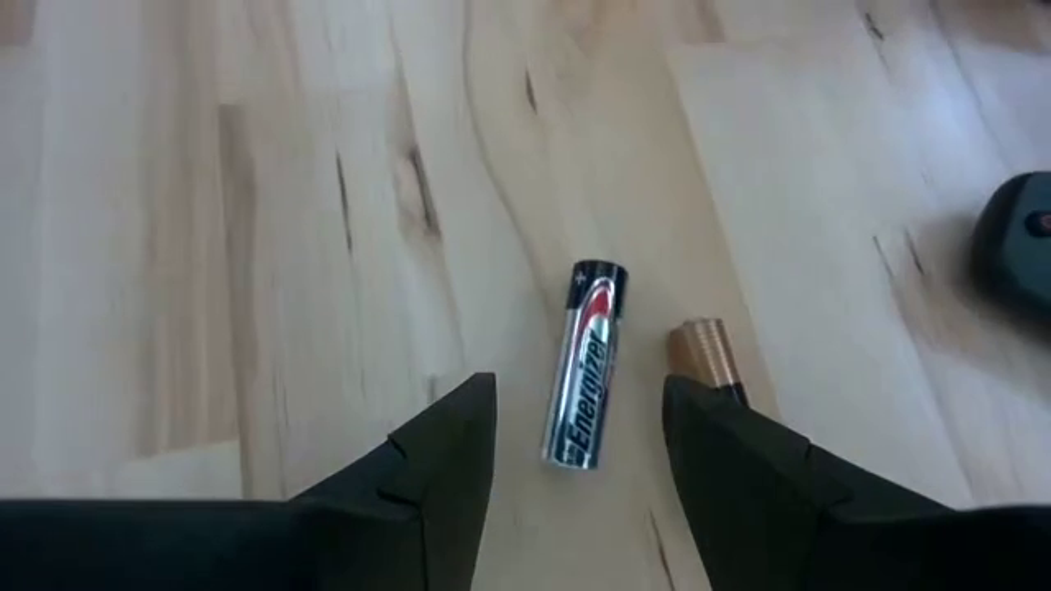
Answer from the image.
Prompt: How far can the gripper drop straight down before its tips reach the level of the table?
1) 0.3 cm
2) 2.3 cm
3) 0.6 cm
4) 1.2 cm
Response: 2

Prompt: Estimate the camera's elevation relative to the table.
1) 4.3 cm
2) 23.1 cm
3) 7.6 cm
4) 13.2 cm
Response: 4

